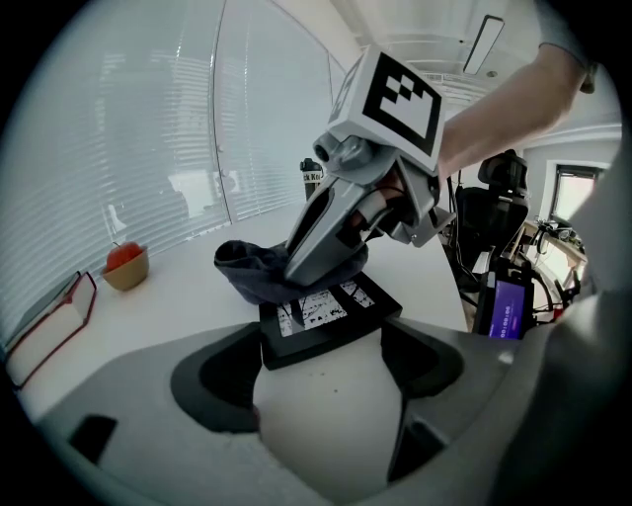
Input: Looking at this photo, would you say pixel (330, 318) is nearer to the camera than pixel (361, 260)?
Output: yep
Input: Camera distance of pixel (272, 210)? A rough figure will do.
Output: 71 centimetres
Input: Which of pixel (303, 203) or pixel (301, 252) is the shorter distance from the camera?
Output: pixel (301, 252)
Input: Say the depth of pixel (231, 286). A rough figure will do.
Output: 18 centimetres
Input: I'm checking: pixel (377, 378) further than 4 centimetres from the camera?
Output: yep
